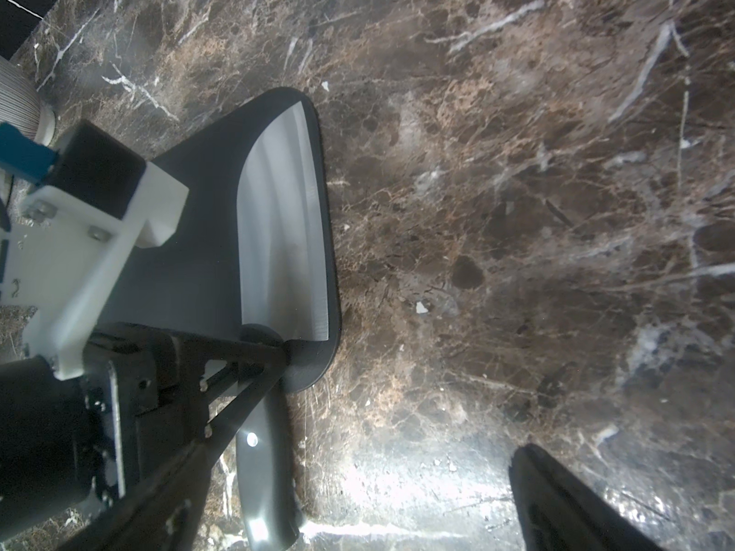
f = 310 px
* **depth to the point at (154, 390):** 11.0 centimetres
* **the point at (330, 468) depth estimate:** 18.1 centimetres
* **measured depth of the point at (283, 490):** 18.4 centimetres
